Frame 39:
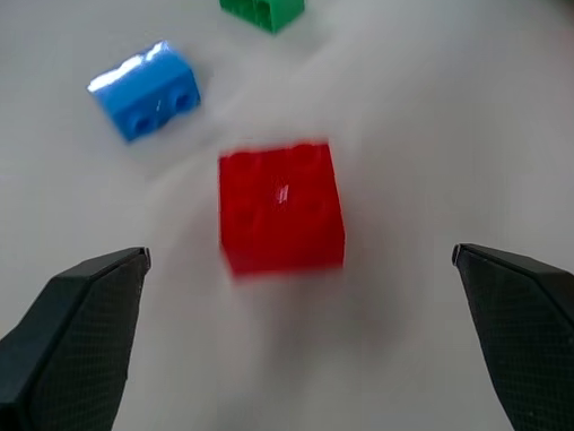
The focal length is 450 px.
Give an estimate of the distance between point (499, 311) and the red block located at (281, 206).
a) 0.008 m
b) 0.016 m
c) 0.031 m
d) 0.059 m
d
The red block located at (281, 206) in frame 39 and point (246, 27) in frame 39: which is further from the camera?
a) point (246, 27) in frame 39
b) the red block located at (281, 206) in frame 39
a
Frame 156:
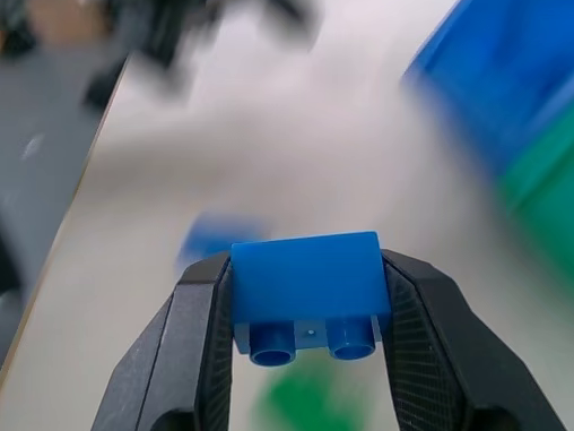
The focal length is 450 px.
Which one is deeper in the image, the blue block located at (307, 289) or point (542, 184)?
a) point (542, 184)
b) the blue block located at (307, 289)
a
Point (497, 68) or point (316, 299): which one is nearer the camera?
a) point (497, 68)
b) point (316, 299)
b
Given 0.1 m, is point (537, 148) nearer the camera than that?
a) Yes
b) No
b
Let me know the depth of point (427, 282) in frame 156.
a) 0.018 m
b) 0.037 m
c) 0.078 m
c
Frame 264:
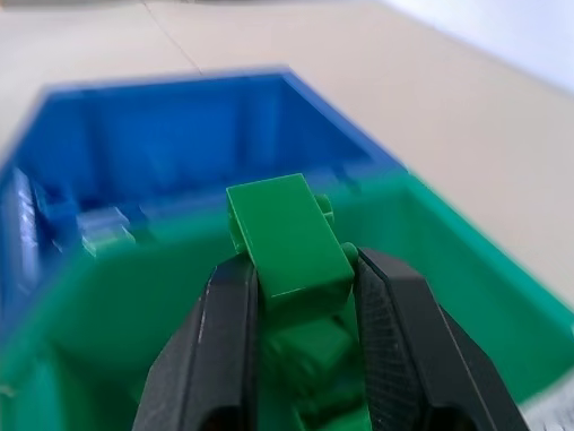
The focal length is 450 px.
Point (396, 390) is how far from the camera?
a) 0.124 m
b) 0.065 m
b
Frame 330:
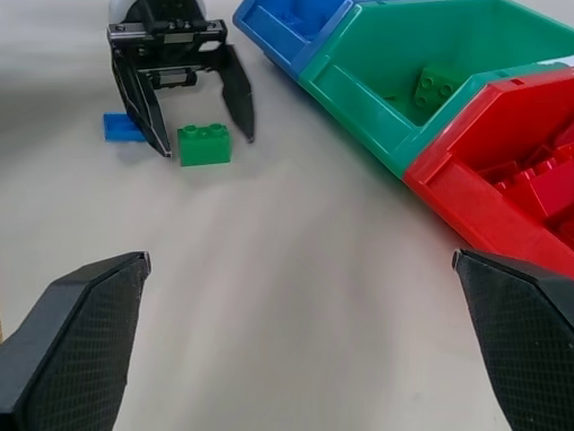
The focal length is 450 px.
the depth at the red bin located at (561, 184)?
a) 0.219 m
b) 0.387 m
a
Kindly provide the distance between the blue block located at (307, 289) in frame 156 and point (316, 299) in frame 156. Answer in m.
0.003 m
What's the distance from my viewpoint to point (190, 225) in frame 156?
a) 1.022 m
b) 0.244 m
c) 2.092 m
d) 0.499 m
b
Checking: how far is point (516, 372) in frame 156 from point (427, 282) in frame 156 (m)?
0.021 m
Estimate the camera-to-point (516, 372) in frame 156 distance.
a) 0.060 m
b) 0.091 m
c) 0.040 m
a
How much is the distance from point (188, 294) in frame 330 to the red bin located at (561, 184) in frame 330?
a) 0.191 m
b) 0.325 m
a
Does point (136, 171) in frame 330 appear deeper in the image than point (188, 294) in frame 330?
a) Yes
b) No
a
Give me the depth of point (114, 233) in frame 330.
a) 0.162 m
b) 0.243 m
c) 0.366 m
b
